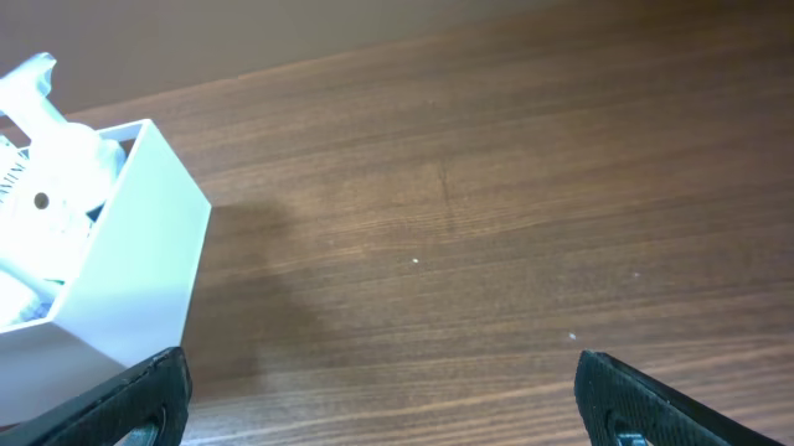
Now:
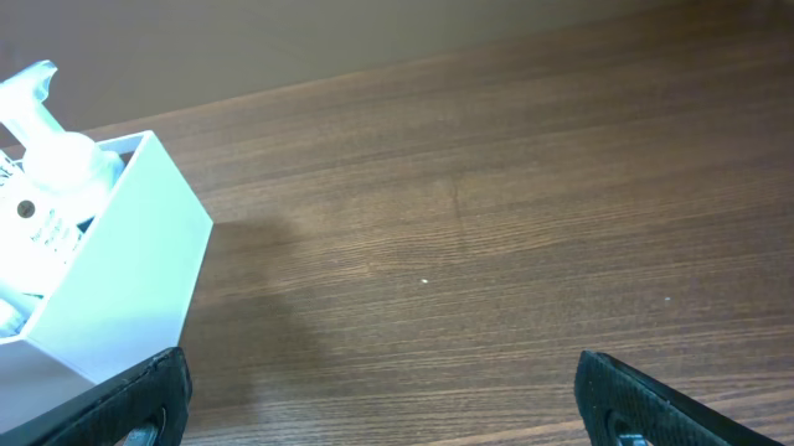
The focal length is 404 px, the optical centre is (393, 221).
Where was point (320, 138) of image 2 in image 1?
[313, 121]
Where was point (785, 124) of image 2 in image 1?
[754, 109]
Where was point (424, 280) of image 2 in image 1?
[415, 260]
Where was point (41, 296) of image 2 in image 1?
[62, 282]
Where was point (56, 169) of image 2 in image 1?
[62, 159]
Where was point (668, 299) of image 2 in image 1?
[637, 275]
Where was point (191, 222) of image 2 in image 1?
[191, 208]
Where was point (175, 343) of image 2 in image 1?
[181, 326]
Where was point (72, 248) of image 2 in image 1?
[85, 236]
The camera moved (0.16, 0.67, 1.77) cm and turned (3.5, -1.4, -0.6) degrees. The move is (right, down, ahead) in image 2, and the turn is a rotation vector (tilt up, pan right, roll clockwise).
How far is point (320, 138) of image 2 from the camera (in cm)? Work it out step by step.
In image 1: (313, 121)
Lens distortion: small
Corrected for the turn = (313, 121) rotated by (-3.5, 1.4, 0.6) degrees = (325, 146)
Parallax in y = 146 − 138 = 8 px, too small to triangulate
Estimated depth ≈ 46.5 cm
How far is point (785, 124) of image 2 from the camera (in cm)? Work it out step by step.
In image 1: (754, 109)
Lens distortion: small
Corrected for the turn = (754, 109) rotated by (-3.5, 1.4, 0.6) degrees = (768, 137)
Parallax in x = 768 − 785 = -17 px
Pixels from centre = 768 − 393 = 375 px
Depth = (focal length × move right − pixels from centre × move ahead) / parallax = (404 × 0.16 − 375 × 1.77) / (-17) = (64.64 − 663.75) / (-17) = -599.11 / (-17) = 35.2 cm
